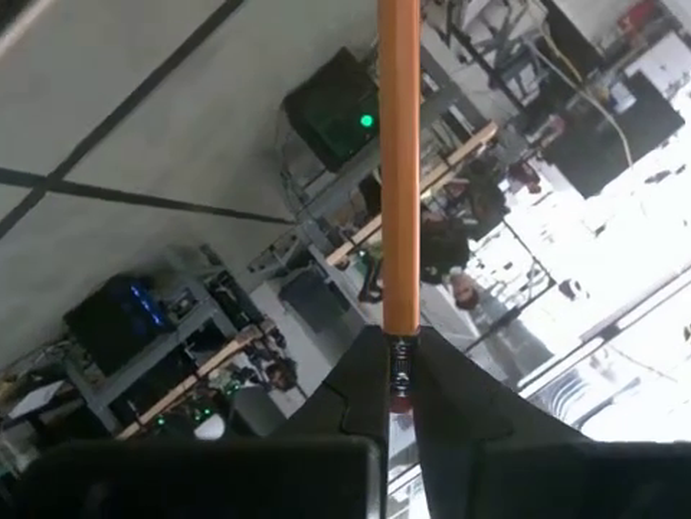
**Are the camera and the surface at column 658, row 355 separated by more than 2 meters?**
Yes

**distance camera the surface at column 575, row 397
[meters]**
3.33 meters

**Please report the distance between the lens and the surface at column 500, row 215. [meters]**
3.09 meters

**Camera-wise, the surface at column 58, row 94 or the surface at column 467, row 430, which is closer?**
The surface at column 467, row 430

**Check whether the distance from the camera to the surface at column 665, row 126 is below 1 meter.**
No

**What's the straight distance from the surface at column 665, row 126 over to the surface at column 58, row 94 in meters?**
2.80 meters

